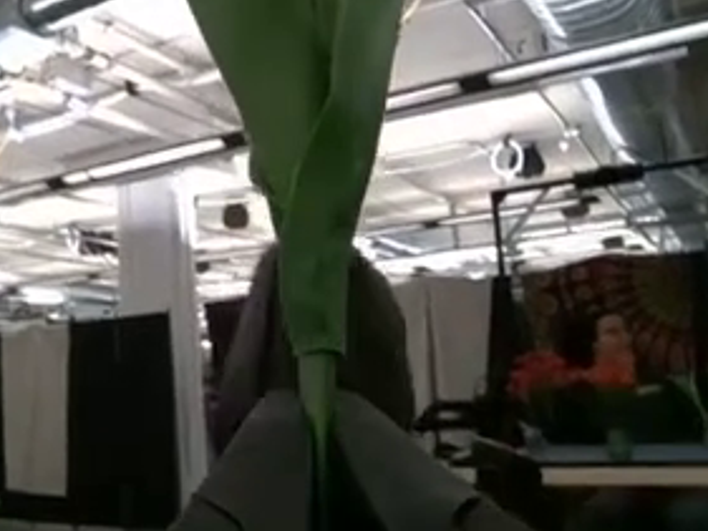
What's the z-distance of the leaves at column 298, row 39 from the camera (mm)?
111mm
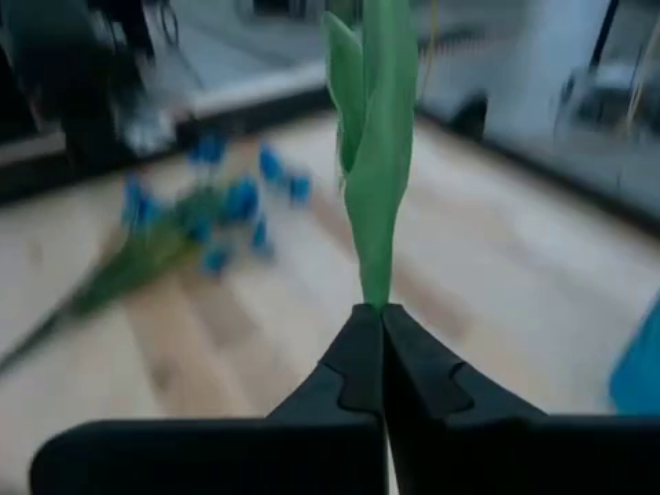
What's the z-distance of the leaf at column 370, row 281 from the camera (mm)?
115mm
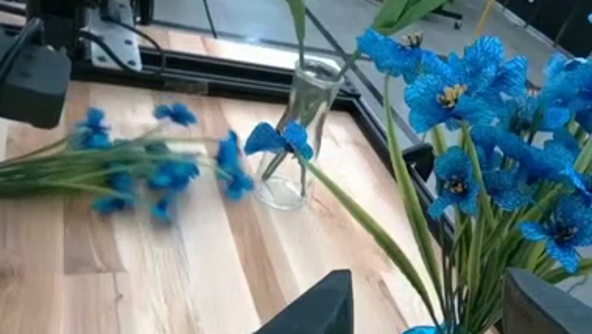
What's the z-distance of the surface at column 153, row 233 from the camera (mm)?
453mm
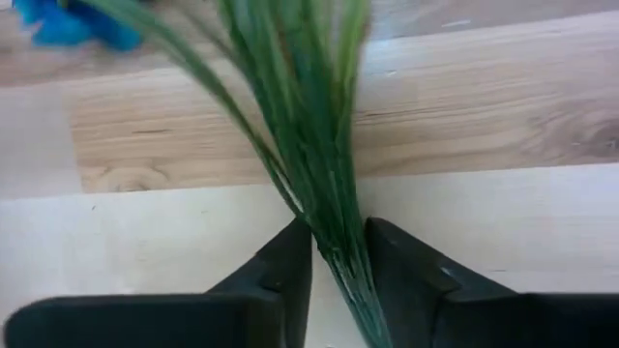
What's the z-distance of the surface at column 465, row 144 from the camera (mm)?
99mm
